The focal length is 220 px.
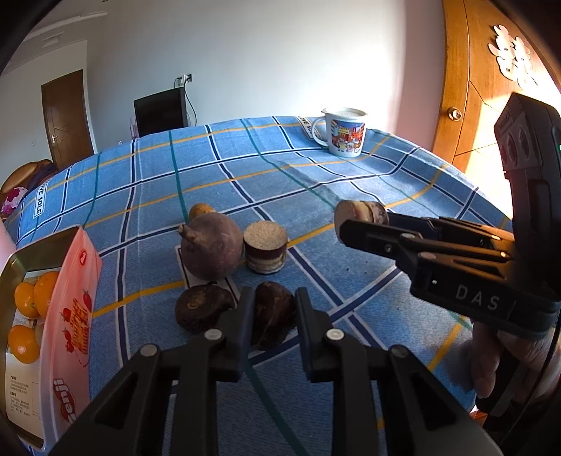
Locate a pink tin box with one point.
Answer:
[70, 316]

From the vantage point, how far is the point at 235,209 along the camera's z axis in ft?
0.778

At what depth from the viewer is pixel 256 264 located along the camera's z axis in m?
0.159

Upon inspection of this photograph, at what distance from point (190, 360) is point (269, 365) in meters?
0.065

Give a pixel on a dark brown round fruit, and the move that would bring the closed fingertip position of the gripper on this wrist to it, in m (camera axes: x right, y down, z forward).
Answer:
(274, 316), offset (0.000, 0.005, -0.022)

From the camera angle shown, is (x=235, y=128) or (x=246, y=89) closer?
(x=235, y=128)

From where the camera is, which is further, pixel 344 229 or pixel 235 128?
pixel 235 128

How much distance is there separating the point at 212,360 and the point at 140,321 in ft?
0.305

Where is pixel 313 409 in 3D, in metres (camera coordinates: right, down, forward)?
(0.022, 0.093, 0.089)

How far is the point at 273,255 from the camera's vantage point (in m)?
0.154

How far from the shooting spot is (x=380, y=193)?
11.02 inches

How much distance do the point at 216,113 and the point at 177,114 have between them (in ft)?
0.967

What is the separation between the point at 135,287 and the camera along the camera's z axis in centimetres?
14.6

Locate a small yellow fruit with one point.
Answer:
(201, 210)

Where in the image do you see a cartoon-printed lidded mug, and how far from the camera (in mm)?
(345, 132), 367 mm

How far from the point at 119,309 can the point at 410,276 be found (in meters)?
0.191

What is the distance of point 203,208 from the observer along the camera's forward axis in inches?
7.87

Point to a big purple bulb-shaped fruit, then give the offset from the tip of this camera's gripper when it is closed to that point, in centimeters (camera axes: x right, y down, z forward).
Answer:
[210, 246], offset (-4.1, -3.1, 0.3)

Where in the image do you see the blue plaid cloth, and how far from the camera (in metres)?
(316,175), 0.310 metres

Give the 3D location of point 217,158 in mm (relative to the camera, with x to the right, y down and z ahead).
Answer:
(-100, -144, 352)

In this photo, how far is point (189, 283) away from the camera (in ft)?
0.510

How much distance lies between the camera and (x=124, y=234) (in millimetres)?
196

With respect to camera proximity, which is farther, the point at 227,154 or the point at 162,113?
the point at 162,113
